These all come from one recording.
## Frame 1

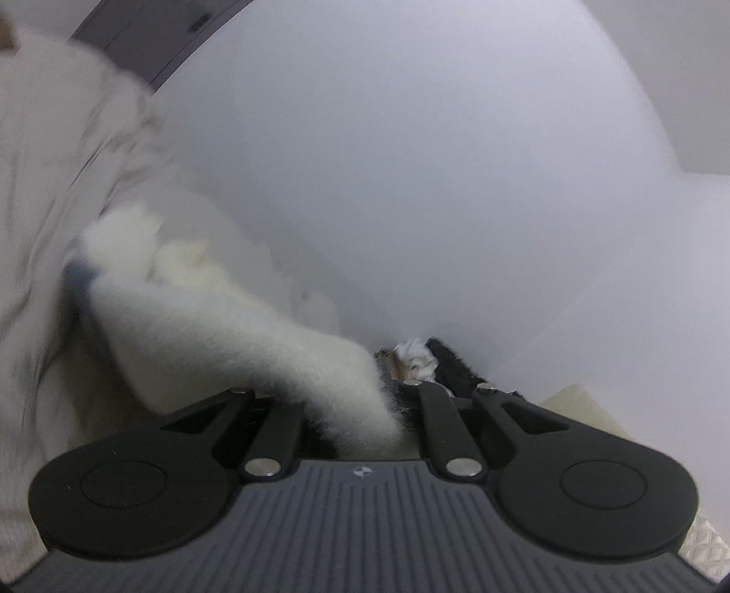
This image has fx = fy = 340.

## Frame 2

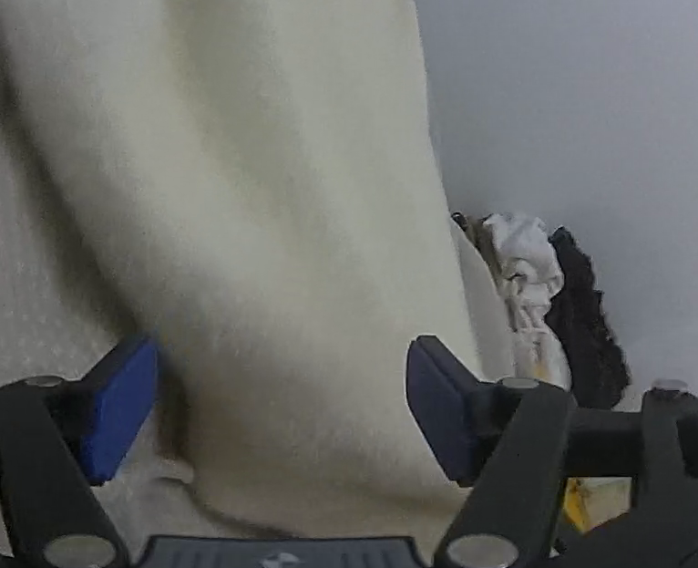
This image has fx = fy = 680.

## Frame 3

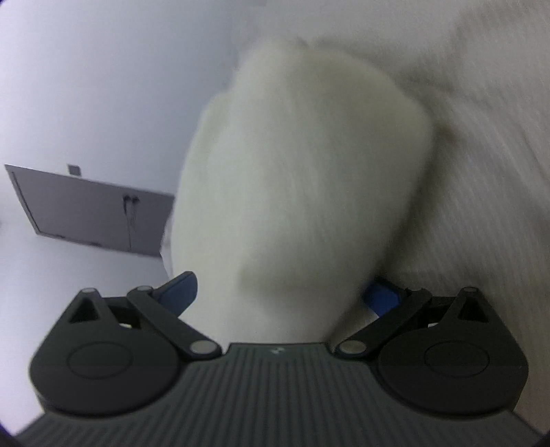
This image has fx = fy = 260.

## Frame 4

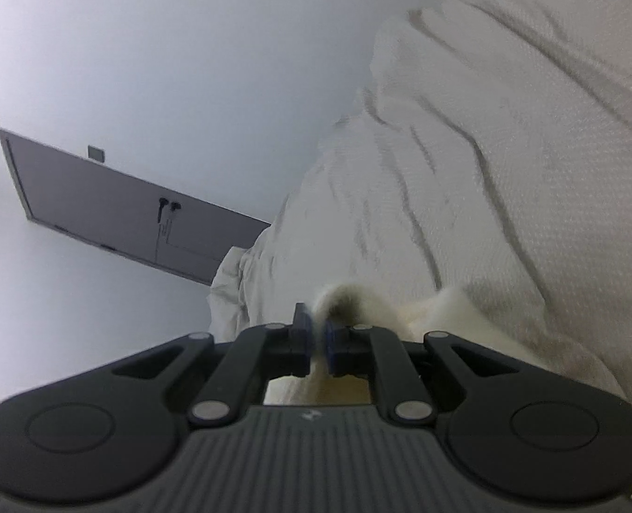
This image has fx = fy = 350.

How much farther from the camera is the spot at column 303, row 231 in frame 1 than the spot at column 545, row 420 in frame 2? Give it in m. 1.27 meters
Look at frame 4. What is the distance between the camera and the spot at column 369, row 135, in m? Approximately 0.46 meters
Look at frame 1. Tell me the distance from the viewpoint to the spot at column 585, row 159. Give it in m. Approximately 1.26 meters
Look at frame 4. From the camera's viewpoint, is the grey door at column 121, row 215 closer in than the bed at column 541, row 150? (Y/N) N
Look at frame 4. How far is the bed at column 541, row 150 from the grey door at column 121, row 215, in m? Approximately 2.05 meters
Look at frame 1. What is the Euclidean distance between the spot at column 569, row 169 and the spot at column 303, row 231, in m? Approximately 1.20 meters
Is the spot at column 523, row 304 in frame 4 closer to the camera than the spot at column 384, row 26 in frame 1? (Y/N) Y
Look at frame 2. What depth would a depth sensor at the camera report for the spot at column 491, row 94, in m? Approximately 1.26 meters
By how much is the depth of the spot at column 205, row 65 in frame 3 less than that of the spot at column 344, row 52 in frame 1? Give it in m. 0.24 meters
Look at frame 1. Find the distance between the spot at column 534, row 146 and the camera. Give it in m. Approximately 1.26 meters
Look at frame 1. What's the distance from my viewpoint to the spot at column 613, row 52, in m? Approximately 1.06 meters
